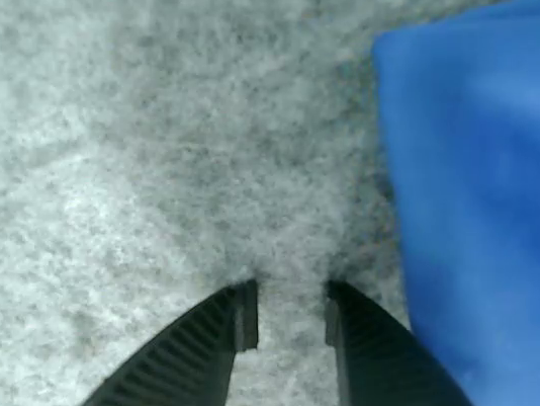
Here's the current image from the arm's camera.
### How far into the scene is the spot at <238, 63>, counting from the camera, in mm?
114

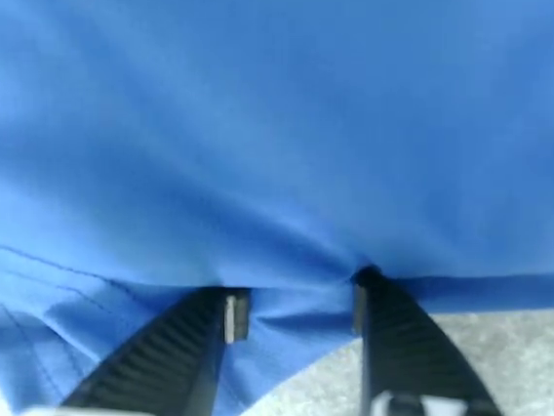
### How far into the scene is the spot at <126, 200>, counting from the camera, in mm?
105

